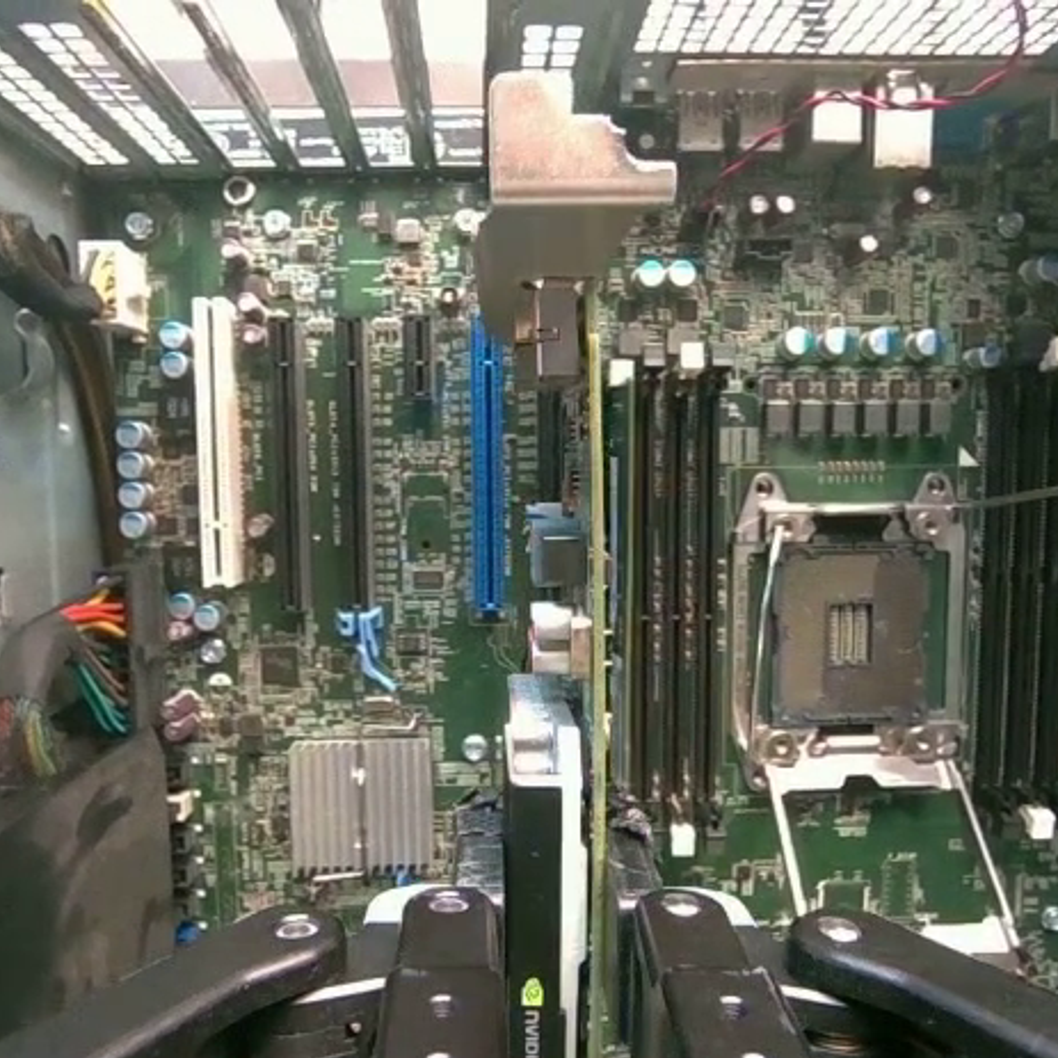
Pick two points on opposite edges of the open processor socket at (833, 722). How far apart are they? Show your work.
True size ≈ 7.5 cm
Endpoints: (739, 735), (964, 706)
Size in the image = √((964 − 739)² + (735 − 706)²) = 227 px
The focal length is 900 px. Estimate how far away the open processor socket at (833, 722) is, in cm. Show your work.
Depth = focal length × true size / size in the image = 900 × 7.5 / 227 = 29.7 cm
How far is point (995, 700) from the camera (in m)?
0.291
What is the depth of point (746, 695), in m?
0.289
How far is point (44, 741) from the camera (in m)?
0.217
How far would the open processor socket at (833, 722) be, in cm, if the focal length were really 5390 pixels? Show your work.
Depth = focal length × true size / size in the image = 5390 × 7.5 / 227 = 178.1 cm
